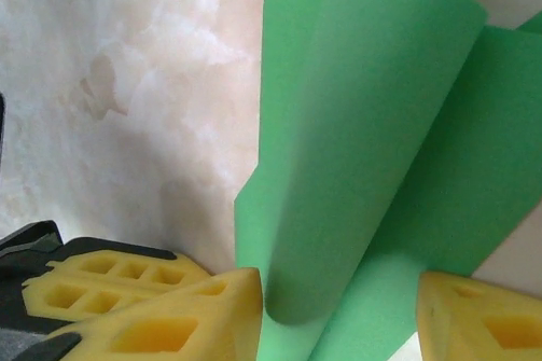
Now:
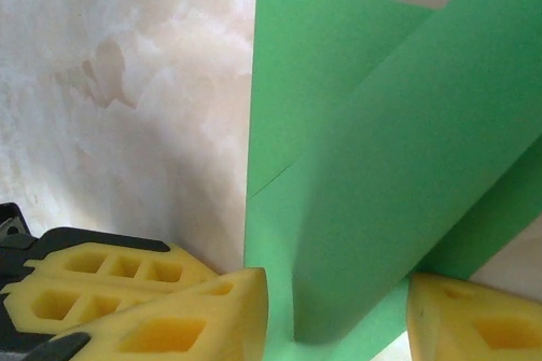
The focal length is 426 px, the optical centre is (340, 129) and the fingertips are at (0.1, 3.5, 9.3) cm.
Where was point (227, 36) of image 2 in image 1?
[197, 32]
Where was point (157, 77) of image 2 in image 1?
[143, 81]
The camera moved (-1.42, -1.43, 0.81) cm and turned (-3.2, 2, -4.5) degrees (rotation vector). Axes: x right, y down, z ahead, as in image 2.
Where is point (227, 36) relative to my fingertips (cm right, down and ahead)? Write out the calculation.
In image 1: (197, 32)
Lens distortion: small
Without the rotation = (197, 32) rotated by (3.2, -2, 4.5) degrees = (187, -7)
Shift in y = -7 - 36 = -43 px
Pixels from centre = -7 - 129 = -136 px
Depth = (focal length · move down - pixels from centre · move ahead) / shift = (426 · (-1.43) - (-136) · 0.81) / (-43) = (-609.18 - (-110.16)) / (-43) = -499.02 / (-43) = 11.6 cm
Right of the camera = (x - centre x) · depth / focal length = (227 - 340) · 11.6 / 426 = -3.1 cm
Down from the camera = (y - centre y) · depth / focal length = (36 - 129) · 11.6 / 426 = -2.5 cm
Offset = (right, down, depth) - fingertips = (-3.1, -2.5, 11.6) - (0.1, 3.5, 9.3) = (-3.2, -6.0, 2.3) cm
Between the fingers? no
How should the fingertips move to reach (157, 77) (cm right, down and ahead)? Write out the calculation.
In image 1: (143, 81)
Lens distortion: small
Without the rotation = (143, 81) rotated by (3.2, -2, 4.5) degrees = (128, 39)
Shift in y = 39 - 77 = -38 px
Pixels from centre = 39 - 129 = -90 px
Depth = (focal length · move down - pixels from centre · move ahead) / shift = (426 · (-1.43) - (-90) · 0.81) / (-38) = (-609.18 - (-72.9)) / (-38) = -536.28 / (-38) = 14.1 cm
Right of the camera = (x - centre x) · depth / focal length = (157 - 340) · 14.1 / 426 = -6.1 cm
Down from the camera = (y - centre y) · depth / focal length = (77 - 129) · 14.1 / 426 = -1.7 cm
Offset = (right, down, depth) - fingertips = (-6.1, -1.7, 14.1) - (0.1, 3.5, 9.3) = (-6.2, -5.2, 4.8) cm
Between the fingers? no
